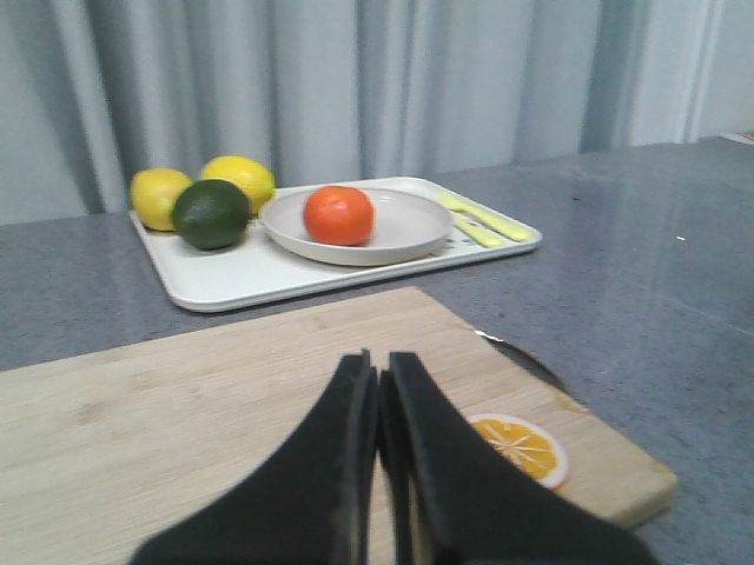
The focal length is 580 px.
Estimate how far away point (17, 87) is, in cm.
57.3
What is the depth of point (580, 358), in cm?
41.4
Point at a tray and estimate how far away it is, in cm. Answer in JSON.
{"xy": [252, 273], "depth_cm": 51.6}
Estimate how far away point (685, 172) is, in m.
0.945
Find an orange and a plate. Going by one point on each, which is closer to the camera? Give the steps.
Orange: pixel (338, 212), depth ~ 53.7 cm
Plate: pixel (412, 224), depth ~ 64.0 cm
Compare the depths: 53.7 < 64.0
Answer: orange
